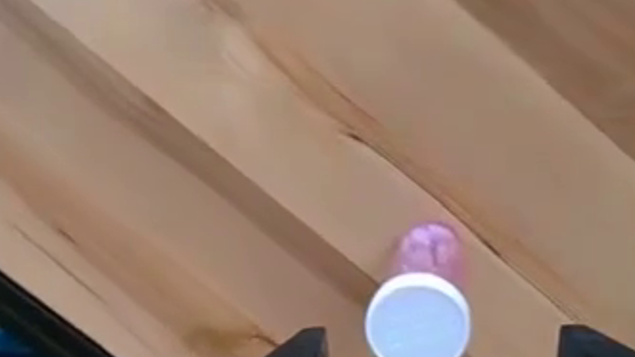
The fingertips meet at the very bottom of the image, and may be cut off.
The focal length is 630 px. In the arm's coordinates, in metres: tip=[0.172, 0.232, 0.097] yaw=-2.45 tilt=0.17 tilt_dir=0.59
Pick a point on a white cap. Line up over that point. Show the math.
White cap: pixel (417, 317)
Spot straight below the gripper: (479, 193)
Gap right in the picture: about -0.012 m
Gap up in the picture: about -0.016 m
Picture right, in the arm's axes = (cos(yaw), sin(yaw)) = (cos(-2.45), sin(-2.45)) = (-0.770, -0.638)
Picture up, in the arm's axes = (-sin(yaw), cos(yaw)) = (0.638, -0.770)
Move = gap right * picture right + gap up * picture up = -0.012 * (-0.770, -0.638) + (-0.016) * (0.638, -0.770) = (-0.001, 0.020) m
Target = tip + move = (0.172, 0.232) + (-0.001, 0.020) = (0.171, 0.252) m
Length of the move = sqrt((-0.001)^2 + 0.020^2) = 0.02002 m
Lined up to begin with (within 0.02 m)? 0.02002 >= 0.02, so no
